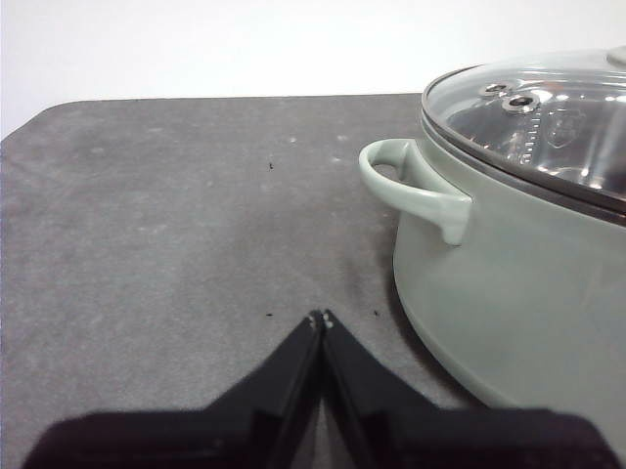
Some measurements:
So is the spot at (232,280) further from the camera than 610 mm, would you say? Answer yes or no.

no

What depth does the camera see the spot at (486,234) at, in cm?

19.6

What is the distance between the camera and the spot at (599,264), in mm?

163

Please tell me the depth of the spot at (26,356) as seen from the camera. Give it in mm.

273

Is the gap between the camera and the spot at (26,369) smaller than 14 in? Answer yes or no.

yes

